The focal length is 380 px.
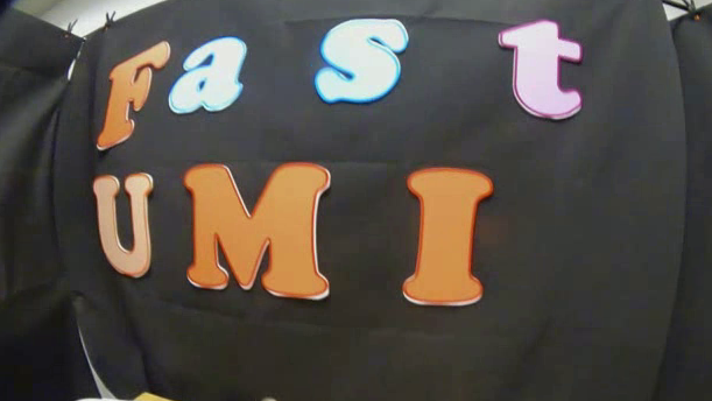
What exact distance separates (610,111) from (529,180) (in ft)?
0.899

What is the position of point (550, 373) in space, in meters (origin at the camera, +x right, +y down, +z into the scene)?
(0.399, 0.419, 0.635)

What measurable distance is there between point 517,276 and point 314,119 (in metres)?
0.564

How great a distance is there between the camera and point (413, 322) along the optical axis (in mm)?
724

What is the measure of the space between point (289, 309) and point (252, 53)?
2.226 feet

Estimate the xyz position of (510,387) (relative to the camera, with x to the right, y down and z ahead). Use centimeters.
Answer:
(31.9, 46.3, 66.6)

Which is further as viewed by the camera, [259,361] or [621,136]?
[259,361]

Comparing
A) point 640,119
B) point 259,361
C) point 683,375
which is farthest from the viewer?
point 259,361

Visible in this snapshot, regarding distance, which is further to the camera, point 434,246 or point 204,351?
point 204,351

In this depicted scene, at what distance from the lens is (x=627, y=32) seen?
0.672 metres

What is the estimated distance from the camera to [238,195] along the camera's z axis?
80.1cm

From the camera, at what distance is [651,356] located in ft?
1.862

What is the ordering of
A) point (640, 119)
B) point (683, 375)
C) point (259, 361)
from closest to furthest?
point (683, 375) → point (640, 119) → point (259, 361)

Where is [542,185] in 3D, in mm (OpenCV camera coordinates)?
(366, -41, 678)

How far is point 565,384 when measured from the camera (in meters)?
0.621

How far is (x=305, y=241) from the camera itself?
0.774m

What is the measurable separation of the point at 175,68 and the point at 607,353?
1.340m

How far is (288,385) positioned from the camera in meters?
0.776

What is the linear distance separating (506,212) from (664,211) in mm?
373

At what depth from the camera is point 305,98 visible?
787 mm

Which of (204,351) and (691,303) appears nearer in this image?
(691,303)

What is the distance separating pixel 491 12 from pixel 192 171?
796mm

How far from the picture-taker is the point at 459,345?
698 mm
